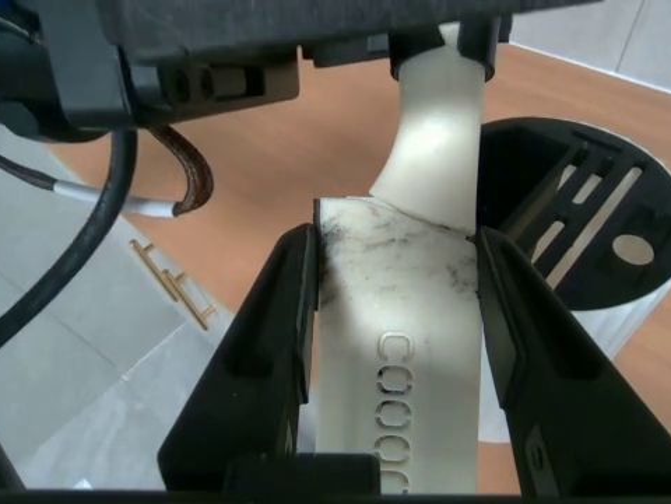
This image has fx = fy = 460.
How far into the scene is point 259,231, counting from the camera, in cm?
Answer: Approximately 51.7 centimeters.
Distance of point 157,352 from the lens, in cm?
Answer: It's 135.3 centimeters away.
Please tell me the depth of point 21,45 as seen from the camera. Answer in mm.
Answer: Looks like 142 millimeters.
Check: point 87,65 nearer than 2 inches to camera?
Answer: No
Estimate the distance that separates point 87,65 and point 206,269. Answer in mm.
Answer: ~393 millimeters
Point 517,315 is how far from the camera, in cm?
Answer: Approximately 10.0 centimeters.
